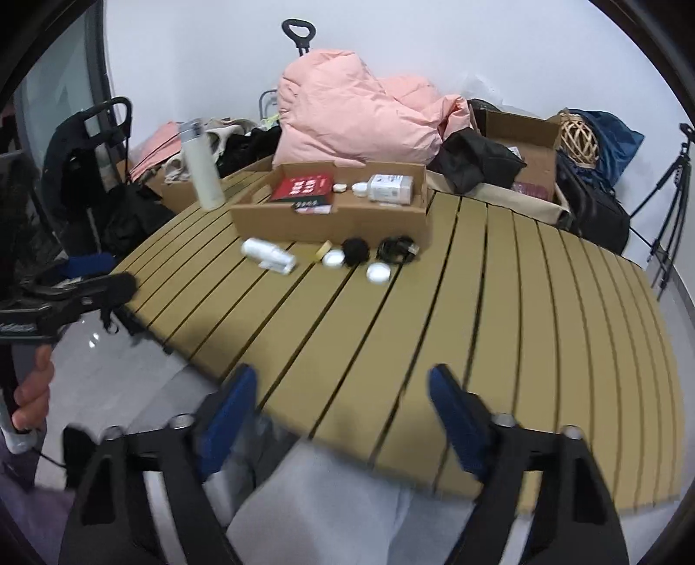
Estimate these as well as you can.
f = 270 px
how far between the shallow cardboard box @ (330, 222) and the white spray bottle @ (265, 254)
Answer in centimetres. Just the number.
10.6
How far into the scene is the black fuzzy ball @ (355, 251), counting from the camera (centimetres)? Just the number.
35.8
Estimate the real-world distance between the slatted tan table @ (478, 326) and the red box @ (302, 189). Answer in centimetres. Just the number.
39.9
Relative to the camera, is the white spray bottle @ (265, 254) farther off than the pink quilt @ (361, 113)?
no
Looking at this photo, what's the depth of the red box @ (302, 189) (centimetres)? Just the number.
49.2
